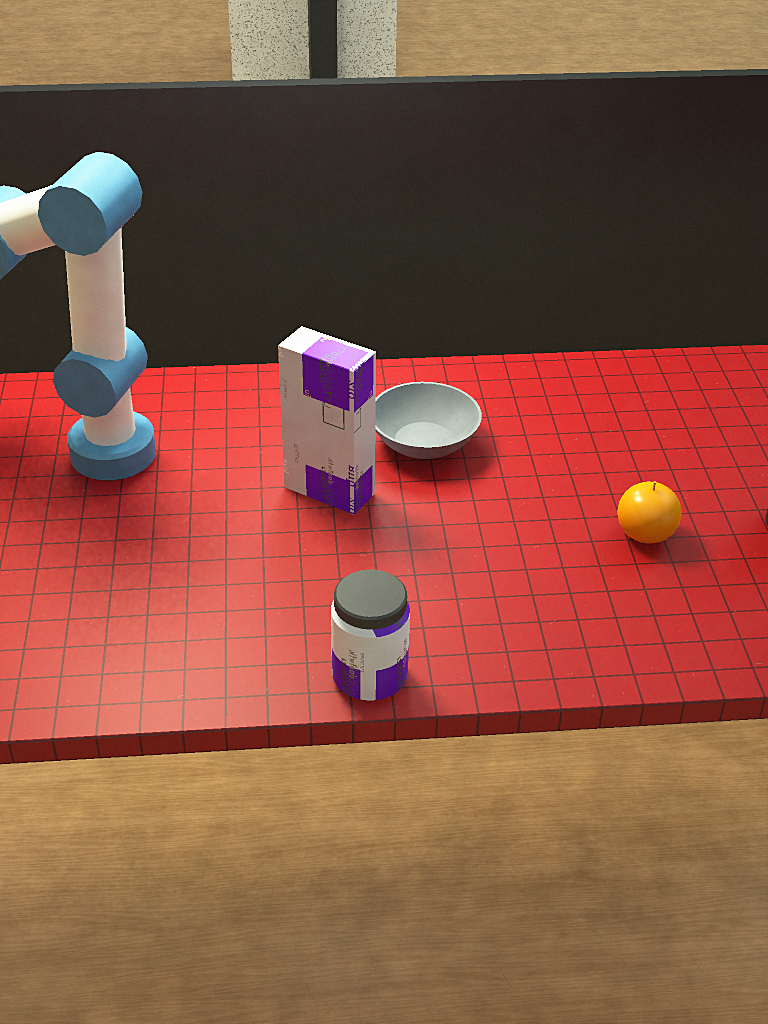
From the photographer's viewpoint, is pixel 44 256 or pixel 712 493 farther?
pixel 44 256

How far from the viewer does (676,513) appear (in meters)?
1.329

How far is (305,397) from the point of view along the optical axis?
1327 millimetres

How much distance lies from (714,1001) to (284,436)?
3.525 ft

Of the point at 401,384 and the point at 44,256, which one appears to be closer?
the point at 401,384

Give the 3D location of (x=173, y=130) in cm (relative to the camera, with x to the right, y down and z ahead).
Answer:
(-27.0, -48.9, 171.3)

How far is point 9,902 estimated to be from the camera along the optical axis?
198.3cm

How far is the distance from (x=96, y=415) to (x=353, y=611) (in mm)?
410

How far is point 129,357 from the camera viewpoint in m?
1.373

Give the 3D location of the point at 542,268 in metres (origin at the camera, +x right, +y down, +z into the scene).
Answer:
(0.224, -0.345, 1.890)

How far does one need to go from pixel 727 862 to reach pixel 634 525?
93.8 centimetres

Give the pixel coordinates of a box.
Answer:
(328, 418)

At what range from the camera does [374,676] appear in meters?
1.163

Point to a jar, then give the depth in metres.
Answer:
(370, 635), 1.132 metres

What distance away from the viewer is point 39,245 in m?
1.305

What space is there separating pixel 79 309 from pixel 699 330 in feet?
3.352

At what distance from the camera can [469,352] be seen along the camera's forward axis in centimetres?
197.0

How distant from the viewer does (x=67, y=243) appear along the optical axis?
1250mm

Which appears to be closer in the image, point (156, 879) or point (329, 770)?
point (156, 879)
